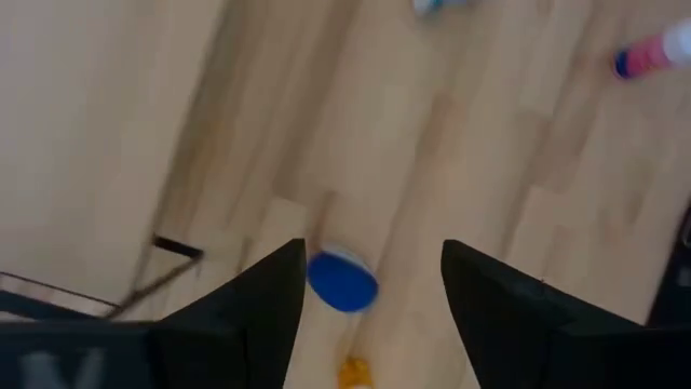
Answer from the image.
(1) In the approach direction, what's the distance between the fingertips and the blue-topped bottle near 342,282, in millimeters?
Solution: approx. 155 millimeters
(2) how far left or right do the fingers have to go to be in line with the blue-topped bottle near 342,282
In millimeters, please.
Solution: left 15 millimeters
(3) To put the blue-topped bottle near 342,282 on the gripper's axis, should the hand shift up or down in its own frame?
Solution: down
